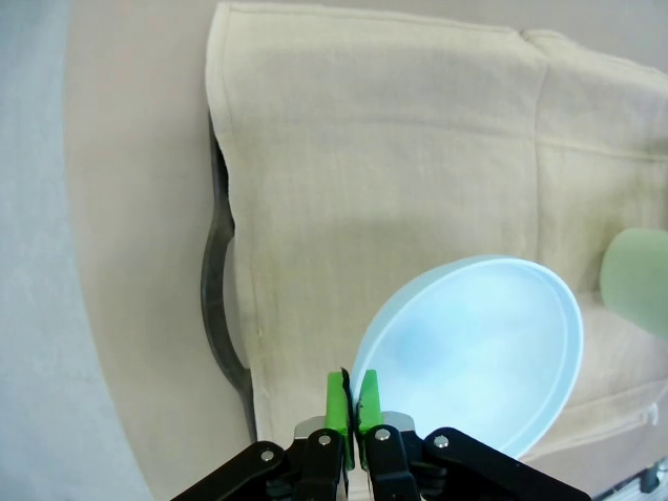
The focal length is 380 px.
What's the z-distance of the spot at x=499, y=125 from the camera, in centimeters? 23.0 cm
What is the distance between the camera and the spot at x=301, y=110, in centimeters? 20.8 cm
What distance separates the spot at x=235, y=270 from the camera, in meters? 0.221 m
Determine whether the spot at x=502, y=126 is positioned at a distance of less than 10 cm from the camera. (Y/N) N
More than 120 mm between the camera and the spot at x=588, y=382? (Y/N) Y
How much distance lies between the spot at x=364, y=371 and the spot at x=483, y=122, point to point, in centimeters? 18.4 cm
